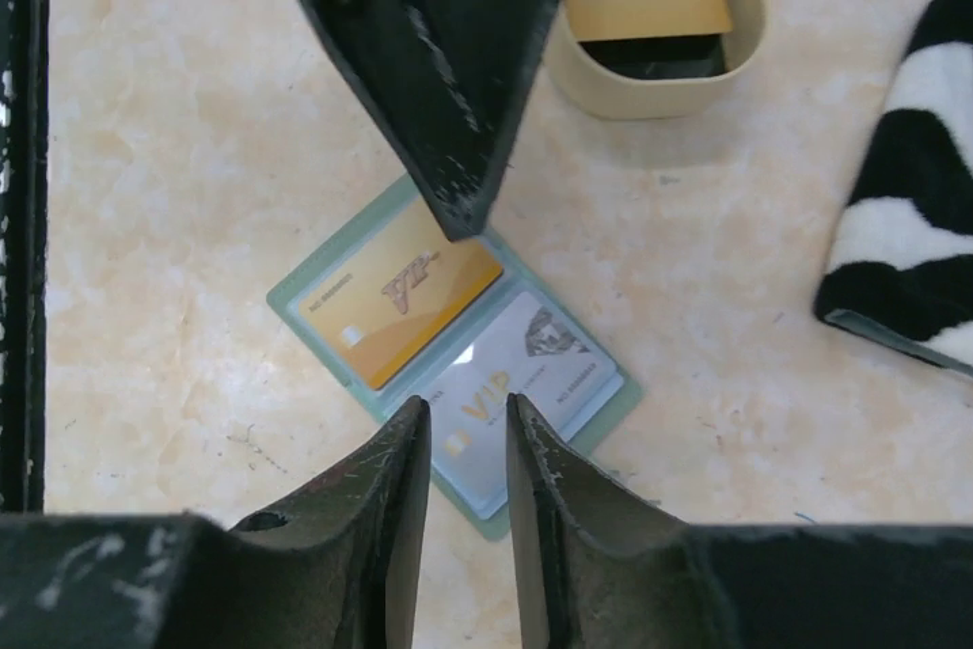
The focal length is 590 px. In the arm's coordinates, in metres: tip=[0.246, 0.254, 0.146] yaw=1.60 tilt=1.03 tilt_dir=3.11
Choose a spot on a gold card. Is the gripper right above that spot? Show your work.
Gold card: at (409, 281)
Where the gripper would land: (443, 415)
Offset right in the image ≈ -0.018 m
Offset up in the image ≈ 0.063 m
Image right, in the arm's axes = (cos(yaw), sin(yaw)) = (cos(1.60), sin(1.60)) = (-0.029, 1.000)
Image up, in the arm's axes = (-sin(yaw), cos(yaw)) = (-1.000, -0.029)
Move = offset right · image right + offset up · image up = -0.018 · (-0.029, 1.000) + 0.063 · (-1.000, -0.029) = (-0.062, -0.020) m
New position = tip + move = (0.246, 0.254) + (-0.062, -0.020) = (0.184, 0.234) m
Distance to move = √((-0.062)² + (-0.020)²) = 0.065 m
Lined up (within 0.02 m)? 0.065 ≥ 0.02, so no
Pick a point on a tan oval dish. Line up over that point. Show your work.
Tan oval dish: at (612, 95)
Where the gripper would land: (443, 415)
Offset right in the image ≈ 0.076 m
Offset up in the image ≈ 0.151 m
Image right, in the arm's axes = (cos(yaw), sin(yaw)) = (cos(1.60), sin(1.60)) = (-0.029, 1.000)
Image up, in the arm's axes = (-sin(yaw), cos(yaw)) = (-1.000, -0.029)
Move = offset right · image right + offset up · image up = 0.076 · (-0.029, 1.000) + 0.151 · (-1.000, -0.029) = (-0.153, 0.072) m
New position = tip + move = (0.246, 0.254) + (-0.153, 0.072) = (0.093, 0.326) m
Distance to move = √((-0.153)² + 0.072²) = 0.169 m
Lined up to begin with (within 0.02 m)? 0.169 ≥ 0.02, so no
